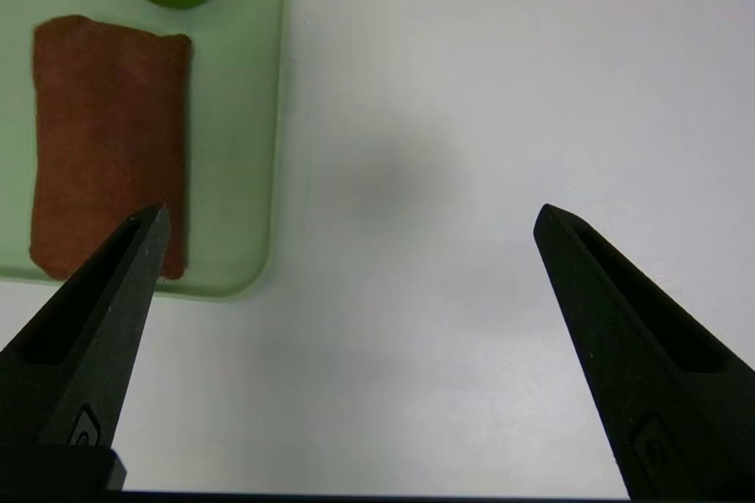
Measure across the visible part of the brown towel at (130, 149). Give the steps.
Physical size ~ 7.3 cm
Edges: (37, 146), (183, 151)
Size in pixels = sqrt((183 - 37)**2 + (151 - 146)**2) = 146 px
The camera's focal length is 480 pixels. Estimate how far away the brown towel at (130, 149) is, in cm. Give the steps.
Depth = focal length * physical size / size in pixels = 480 * 7.3 / 146 = 24.0 cm
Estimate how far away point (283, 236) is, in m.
0.277
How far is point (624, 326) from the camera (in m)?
0.088
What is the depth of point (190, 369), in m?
0.286
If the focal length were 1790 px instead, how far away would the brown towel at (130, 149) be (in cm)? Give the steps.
Depth = focal length * physical size / size in pixels = 1790 * 7.3 / 146 = 89.5 cm
